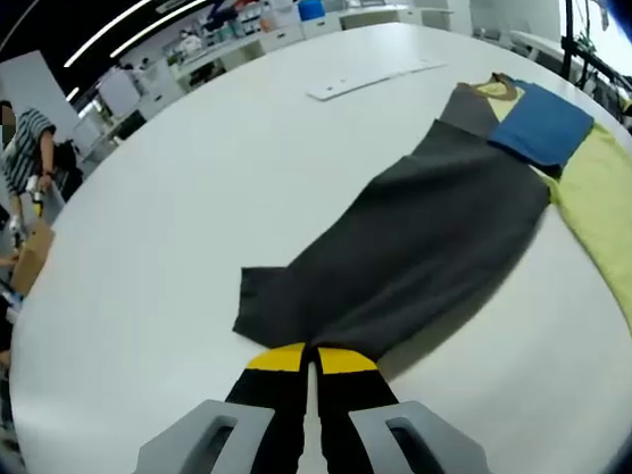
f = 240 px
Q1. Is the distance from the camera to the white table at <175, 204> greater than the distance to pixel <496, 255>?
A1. Yep

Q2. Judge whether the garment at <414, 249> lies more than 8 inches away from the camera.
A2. Nope

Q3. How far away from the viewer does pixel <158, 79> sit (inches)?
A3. The depth is 55.1 inches.

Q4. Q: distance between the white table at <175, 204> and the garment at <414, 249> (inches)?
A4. Straight line: 10.2 inches.

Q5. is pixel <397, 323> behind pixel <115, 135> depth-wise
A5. Nope

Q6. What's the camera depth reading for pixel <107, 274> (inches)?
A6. Maybe 9.1 inches.

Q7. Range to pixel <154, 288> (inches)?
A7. Looks like 7.6 inches.

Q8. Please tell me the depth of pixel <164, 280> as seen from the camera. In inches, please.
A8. Maybe 7.7 inches.

